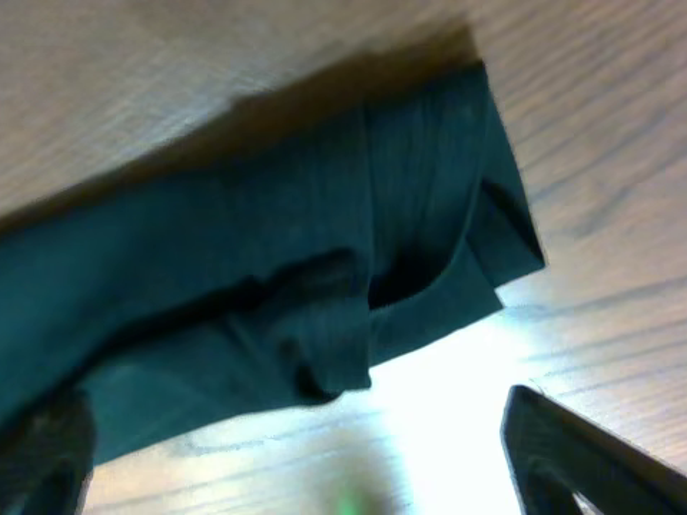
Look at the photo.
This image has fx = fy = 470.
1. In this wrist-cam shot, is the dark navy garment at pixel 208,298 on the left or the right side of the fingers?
left
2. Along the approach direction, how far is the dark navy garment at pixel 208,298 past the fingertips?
95 mm
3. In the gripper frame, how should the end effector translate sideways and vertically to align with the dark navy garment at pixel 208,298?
36 mm to the left, 24 mm down
